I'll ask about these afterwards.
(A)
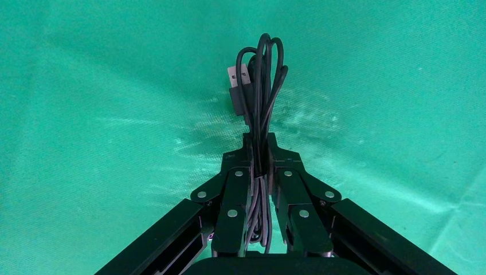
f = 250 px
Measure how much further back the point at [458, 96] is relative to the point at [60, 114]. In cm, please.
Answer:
3.4 cm.
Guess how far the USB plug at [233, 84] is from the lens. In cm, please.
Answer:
14.5 cm.
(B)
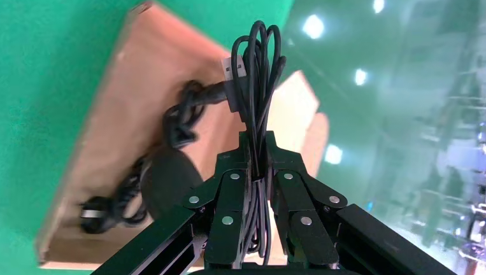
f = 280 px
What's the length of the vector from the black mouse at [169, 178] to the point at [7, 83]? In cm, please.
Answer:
15.1 cm.
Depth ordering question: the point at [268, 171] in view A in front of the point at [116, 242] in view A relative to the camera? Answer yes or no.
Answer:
Yes.
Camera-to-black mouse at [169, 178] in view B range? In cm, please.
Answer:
26.7 cm.
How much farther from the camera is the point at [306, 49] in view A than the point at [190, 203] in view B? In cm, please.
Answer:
6.3 cm.
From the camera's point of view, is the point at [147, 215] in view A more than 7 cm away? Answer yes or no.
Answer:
Yes.
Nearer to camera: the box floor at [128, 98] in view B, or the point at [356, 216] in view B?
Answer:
The point at [356, 216] in view B.
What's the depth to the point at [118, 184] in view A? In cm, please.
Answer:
16.8 cm.
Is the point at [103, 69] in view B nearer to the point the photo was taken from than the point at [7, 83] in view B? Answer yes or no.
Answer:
No.
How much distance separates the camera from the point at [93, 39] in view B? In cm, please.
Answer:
25.3 cm.
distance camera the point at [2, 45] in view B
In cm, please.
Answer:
21.3 cm.
